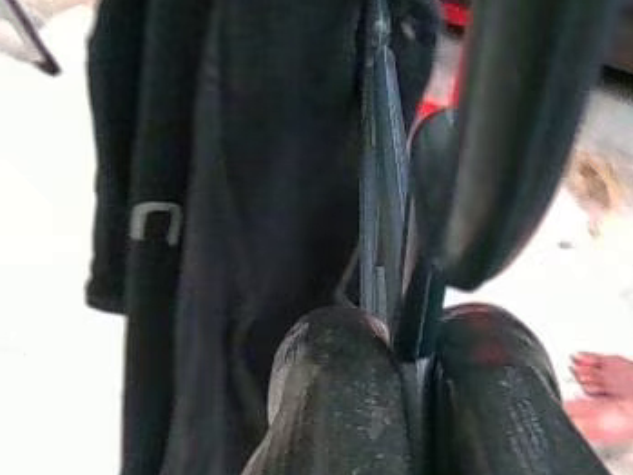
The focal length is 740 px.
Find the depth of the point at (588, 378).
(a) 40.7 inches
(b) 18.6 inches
a

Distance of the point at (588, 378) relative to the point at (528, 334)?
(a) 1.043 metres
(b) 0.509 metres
a

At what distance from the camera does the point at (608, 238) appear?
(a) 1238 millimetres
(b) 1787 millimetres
a

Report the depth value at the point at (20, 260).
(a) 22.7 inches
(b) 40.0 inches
b

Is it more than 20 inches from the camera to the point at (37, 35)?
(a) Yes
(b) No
a

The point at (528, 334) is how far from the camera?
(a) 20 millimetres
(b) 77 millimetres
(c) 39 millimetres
b

